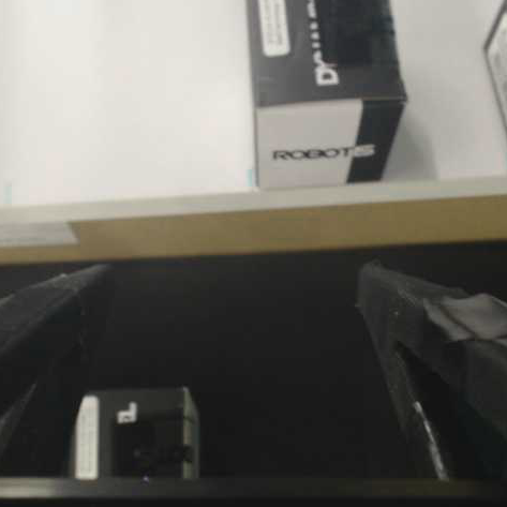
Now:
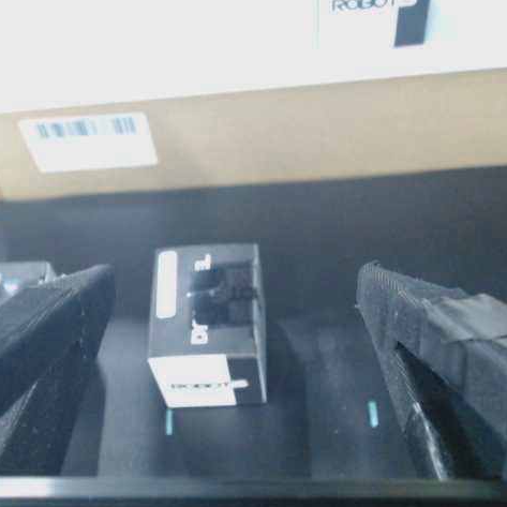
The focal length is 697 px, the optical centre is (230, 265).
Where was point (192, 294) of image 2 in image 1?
[115, 452]
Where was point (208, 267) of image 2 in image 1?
[133, 419]
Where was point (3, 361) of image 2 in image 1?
on the gripper
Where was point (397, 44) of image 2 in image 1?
[352, 181]
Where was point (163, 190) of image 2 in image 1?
[87, 260]
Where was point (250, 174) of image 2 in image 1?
[184, 249]
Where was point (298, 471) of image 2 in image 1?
out of view
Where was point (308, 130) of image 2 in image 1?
[249, 219]
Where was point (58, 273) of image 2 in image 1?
out of view
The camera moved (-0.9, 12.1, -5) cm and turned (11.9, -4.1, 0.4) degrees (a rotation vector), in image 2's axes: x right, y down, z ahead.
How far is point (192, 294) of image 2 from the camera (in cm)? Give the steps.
Same point in image 1: (115, 452)
Lens distortion: small
With the camera's turn undone = (115, 452) rotated by (-11.9, 4.1, -0.4) degrees = (160, 617)
Disparity in y = 617 - 294 = 323 px
Pixels from centre = 617 - 265 = 352 px
Depth = (focal length * move down - pixels from centre * move ahead) / disparity = (697 * 12.1 - 352 * (-5)) / 323 = (8433.7 - (-1760)) / 323 = 10193.7 / 323 = 31.6 cm
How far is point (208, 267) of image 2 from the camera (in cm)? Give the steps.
Same point in image 1: (133, 419)
Lens distortion: small
With the camera's turn undone = (133, 419) rotated by (-11.9, 4.1, -0.4) degrees = (180, 579)
Disparity in y = 579 - 267 = 312 px
Pixels from centre = 579 - 265 = 314 px
Depth = (focal length * move down - pixels from centre * move ahead) / disparity = (697 * 12.1 - 314 * (-5)) / 312 = (8433.7 - (-1570)) / 312 = 10003.7 / 312 = 32.1 cm
